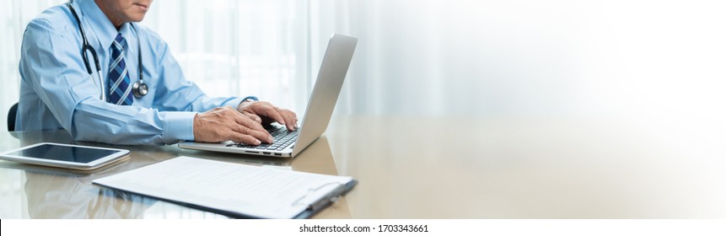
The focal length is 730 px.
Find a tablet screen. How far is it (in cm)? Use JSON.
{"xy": [64, 153], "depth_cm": 116.5}
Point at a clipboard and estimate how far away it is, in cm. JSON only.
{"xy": [232, 207], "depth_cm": 89.5}
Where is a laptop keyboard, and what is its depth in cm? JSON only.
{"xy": [278, 137], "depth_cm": 137.3}
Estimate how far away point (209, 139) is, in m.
1.268
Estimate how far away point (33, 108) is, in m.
1.646
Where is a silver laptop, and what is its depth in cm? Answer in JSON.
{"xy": [312, 113], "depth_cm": 124.4}
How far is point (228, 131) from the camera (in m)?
1.261
